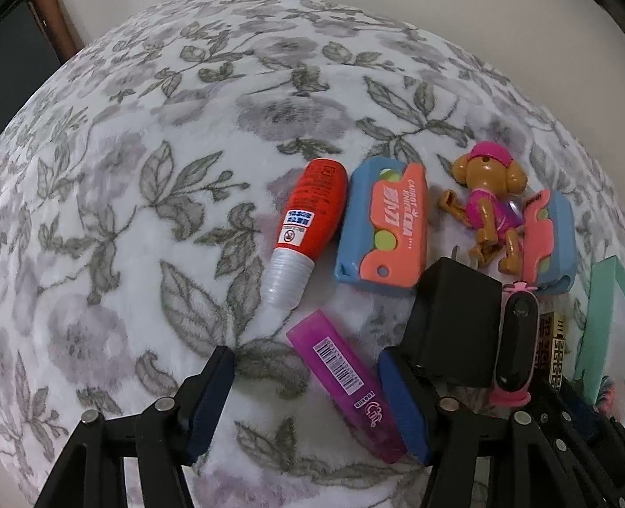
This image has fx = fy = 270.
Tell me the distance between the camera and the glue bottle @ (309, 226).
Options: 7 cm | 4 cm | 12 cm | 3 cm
12 cm
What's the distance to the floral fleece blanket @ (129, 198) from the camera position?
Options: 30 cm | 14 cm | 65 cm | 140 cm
14 cm
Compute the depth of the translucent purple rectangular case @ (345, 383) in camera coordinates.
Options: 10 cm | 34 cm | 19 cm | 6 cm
10 cm
